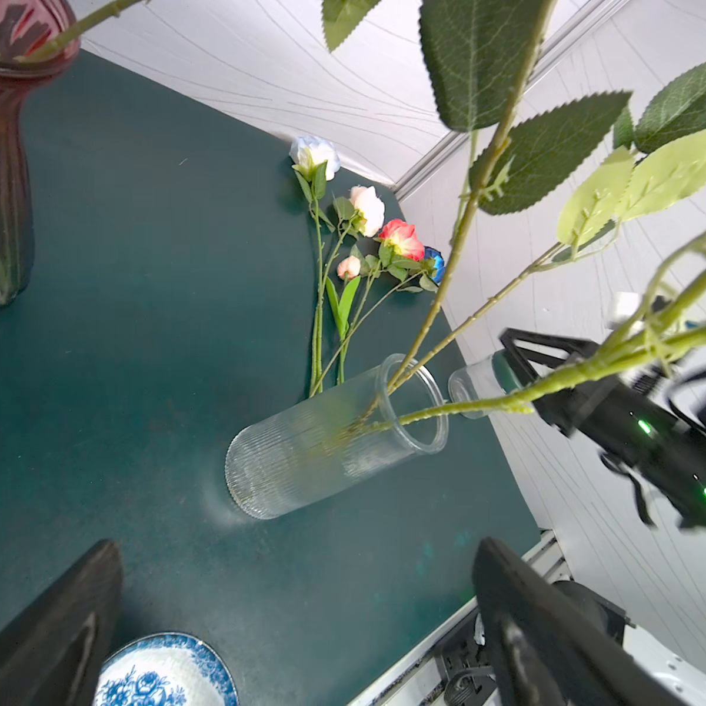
<question>Measuring x from the photo's centre, increasing to the right, is the blue-and-white bowl located at (x=167, y=670)'s horizontal error negative or positive?
[A] negative
[B] positive</question>
<answer>A</answer>
<question>To hold on to the blue-and-white bowl located at (x=167, y=670) for as long as possible while panning, which way should the camera go, left or right?
[A] right
[B] left</question>
<answer>B</answer>
